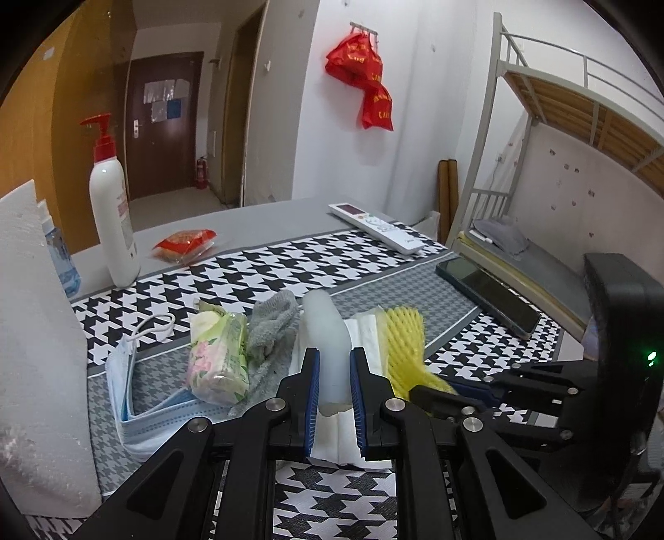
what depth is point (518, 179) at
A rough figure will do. About 155 centimeters.
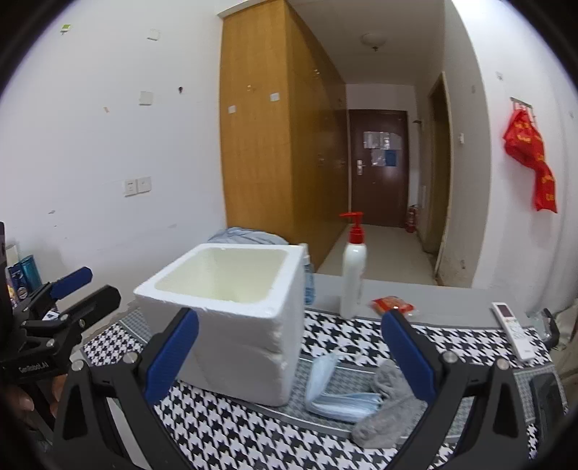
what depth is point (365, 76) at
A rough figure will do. About 261 centimeters.
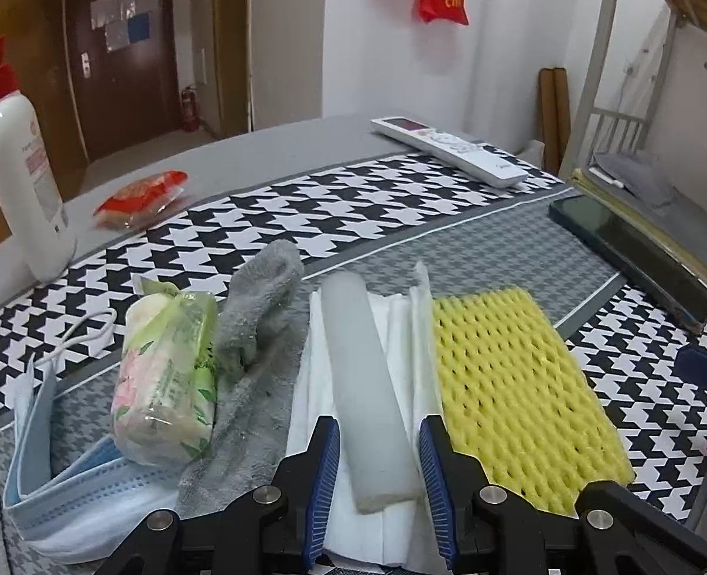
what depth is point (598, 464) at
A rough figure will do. About 10 centimeters.
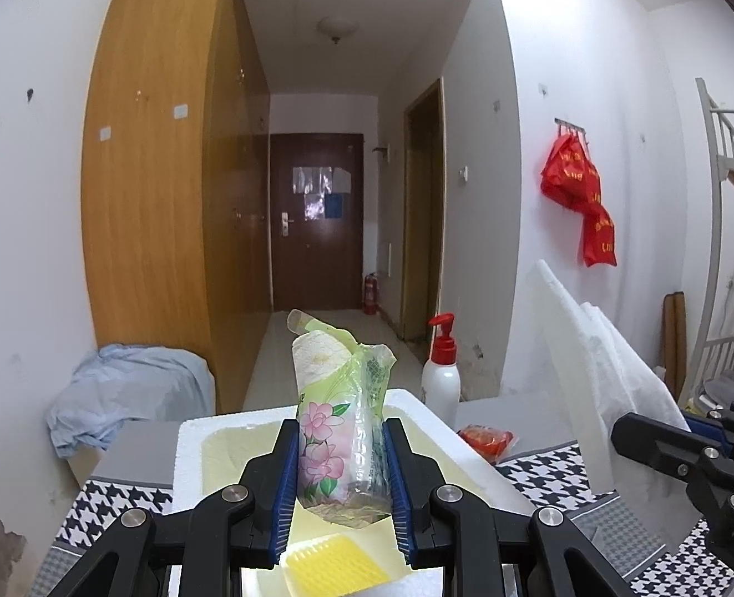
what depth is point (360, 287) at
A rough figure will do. About 398 centimeters.
